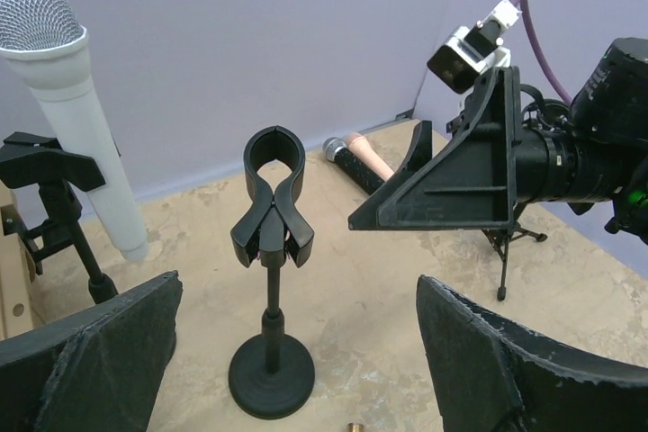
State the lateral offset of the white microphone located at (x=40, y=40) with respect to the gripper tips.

Left: 15.0 centimetres.

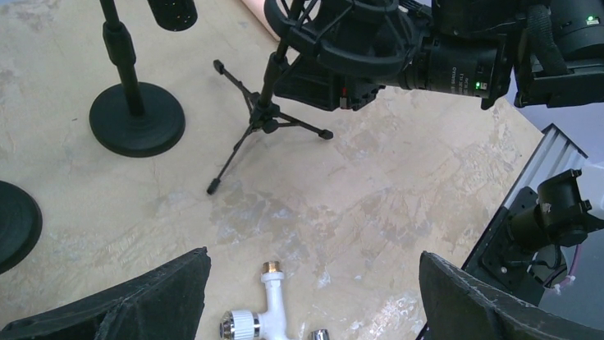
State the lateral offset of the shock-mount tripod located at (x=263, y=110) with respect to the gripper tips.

Left: 7.4 centimetres.

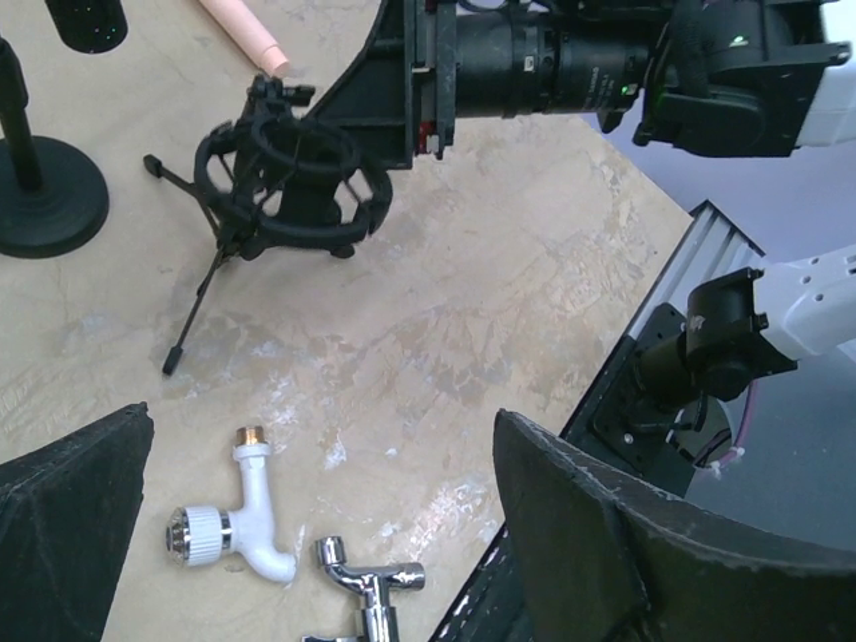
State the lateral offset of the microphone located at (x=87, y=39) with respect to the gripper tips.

Left: 14.1 centimetres.

